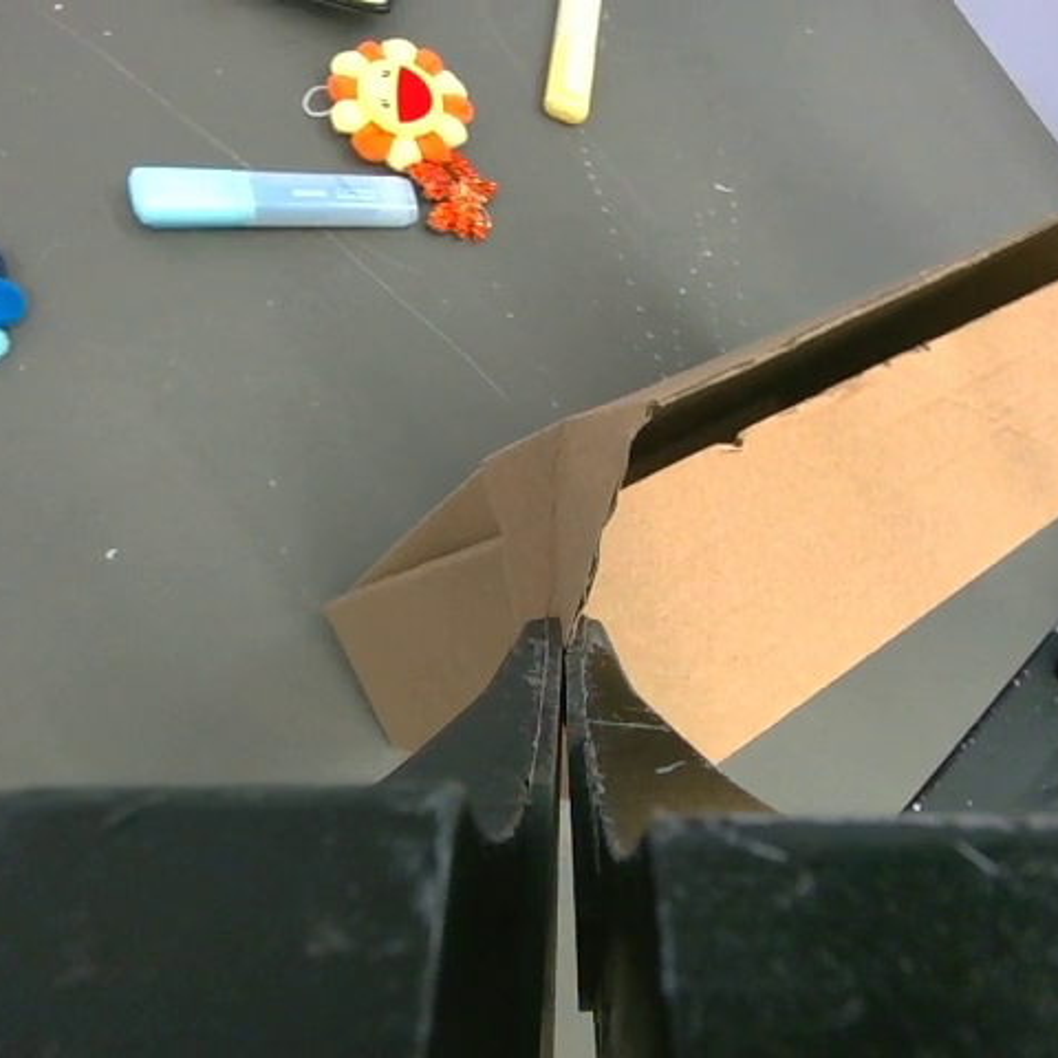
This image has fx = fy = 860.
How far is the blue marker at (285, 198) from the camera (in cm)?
35.4
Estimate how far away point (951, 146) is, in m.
0.585
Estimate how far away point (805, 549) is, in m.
0.192
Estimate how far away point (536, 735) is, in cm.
9.4
